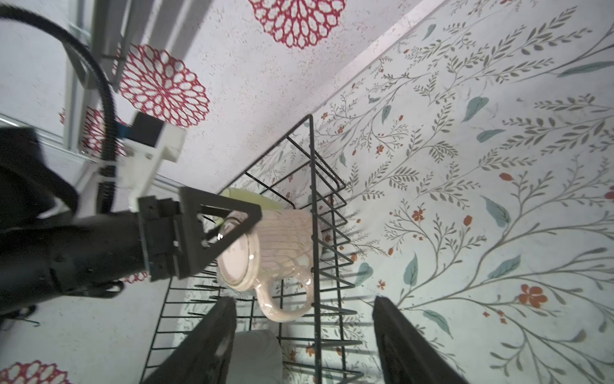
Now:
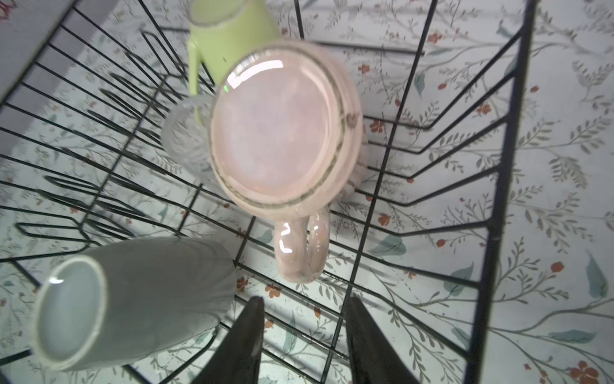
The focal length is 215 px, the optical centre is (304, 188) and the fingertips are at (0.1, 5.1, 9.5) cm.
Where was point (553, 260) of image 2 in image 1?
[463, 217]
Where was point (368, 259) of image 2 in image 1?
[353, 291]
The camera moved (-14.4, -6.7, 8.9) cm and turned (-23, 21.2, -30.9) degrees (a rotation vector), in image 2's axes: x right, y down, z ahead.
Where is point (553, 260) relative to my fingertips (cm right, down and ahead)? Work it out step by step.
Match in image 1: (463, 217)
Lens distortion: small
With the camera's turn undone = (463, 217) rotated by (23, -21.2, 30.9) degrees = (354, 180)
Shift in x = 354 - 553 = -199 px
Pixels from centre = 354 - 304 = 50 px
Depth = (focal length · move right - pixels from centre · move ahead) / shift = (215 · (-14.4) - 50 · 8.9) / (-199) = (-3096 - 445) / (-199) = -3541 / (-199) = 17.8 cm
Right of the camera ≈ 20.7 cm
Down from the camera ≈ 5.6 cm
From the fingertips = (right, down, depth) - fingertips = (20.7, 5.6, 17.8) - (0.1, 5.1, 9.5) = (20.6, 0.5, 8.3) cm
Is that point where the fingertips would close? no
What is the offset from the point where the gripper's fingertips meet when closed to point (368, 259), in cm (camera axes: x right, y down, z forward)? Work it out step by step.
Match in image 1: (353, 291)
Lens distortion: small
With the camera's turn undone = (353, 291) rotated by (23, -21.2, 30.9) degrees = (241, 191)
Shift in x = 241 - 368 = -127 px
Pixels from centre = 241 - 304 = -63 px
Depth = (focal length · move right - pixels from centre · move ahead) / shift = (215 · (-14.4) - (-63) · 8.9) / (-127) = (-3096 - (-560.7)) / (-127) = -2535.3 / (-127) = 20.0 cm
Right of the camera ≈ 5.9 cm
Down from the camera ≈ 6.1 cm
From the fingertips = (right, down, depth) - fingertips = (5.9, 6.1, 20.0) - (0.1, 5.1, 9.5) = (5.8, 1.0, 10.5) cm
Is that point where the fingertips would close? no
